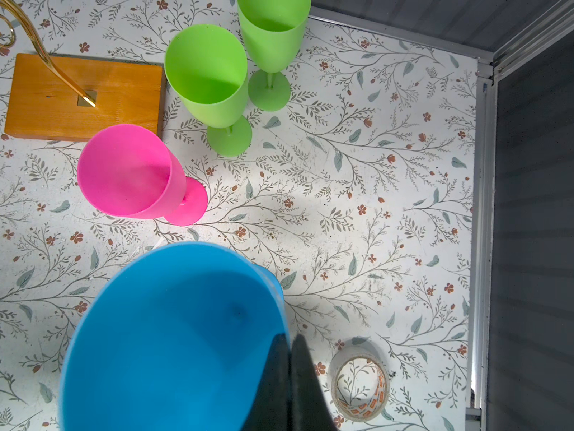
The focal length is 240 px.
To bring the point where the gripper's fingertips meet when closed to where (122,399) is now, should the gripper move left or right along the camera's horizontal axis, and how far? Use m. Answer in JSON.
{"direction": "left", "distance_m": 0.066}

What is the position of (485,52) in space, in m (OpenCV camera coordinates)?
(0.420, -0.321, 0.497)

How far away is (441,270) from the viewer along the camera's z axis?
0.421 m

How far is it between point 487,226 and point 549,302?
149 millimetres

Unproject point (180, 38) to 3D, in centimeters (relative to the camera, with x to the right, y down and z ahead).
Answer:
(-11.0, -17.3, 24.9)

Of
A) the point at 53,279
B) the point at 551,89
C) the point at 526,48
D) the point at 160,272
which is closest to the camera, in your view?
the point at 160,272

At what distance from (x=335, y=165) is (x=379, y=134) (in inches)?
3.94

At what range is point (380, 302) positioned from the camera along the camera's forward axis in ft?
1.329

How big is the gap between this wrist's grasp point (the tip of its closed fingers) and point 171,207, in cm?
22.5

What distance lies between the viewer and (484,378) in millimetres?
438

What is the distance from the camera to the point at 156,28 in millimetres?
417

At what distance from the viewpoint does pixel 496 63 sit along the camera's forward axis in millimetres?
499

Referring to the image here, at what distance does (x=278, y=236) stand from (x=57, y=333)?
1.132ft

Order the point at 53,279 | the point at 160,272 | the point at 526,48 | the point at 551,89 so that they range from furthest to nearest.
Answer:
the point at 526,48 → the point at 551,89 → the point at 53,279 → the point at 160,272

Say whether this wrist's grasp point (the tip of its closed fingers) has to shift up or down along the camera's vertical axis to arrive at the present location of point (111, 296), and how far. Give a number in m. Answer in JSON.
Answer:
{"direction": "up", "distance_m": 0.019}

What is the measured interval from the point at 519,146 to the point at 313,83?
0.413 m

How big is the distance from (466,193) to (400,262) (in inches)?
7.04

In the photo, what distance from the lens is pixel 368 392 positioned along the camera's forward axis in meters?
0.388

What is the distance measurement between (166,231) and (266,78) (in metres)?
0.296

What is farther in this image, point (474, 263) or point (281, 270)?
point (474, 263)

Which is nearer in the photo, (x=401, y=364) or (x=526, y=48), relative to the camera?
(x=401, y=364)

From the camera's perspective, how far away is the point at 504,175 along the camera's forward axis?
0.478 metres

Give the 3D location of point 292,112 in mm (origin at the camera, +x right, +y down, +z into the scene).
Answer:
(10, -170, 424)

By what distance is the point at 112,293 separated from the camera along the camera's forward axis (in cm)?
9.3

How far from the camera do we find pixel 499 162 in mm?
493

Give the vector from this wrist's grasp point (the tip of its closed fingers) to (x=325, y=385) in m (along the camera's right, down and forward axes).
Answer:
(0.060, 0.201, 0.288)
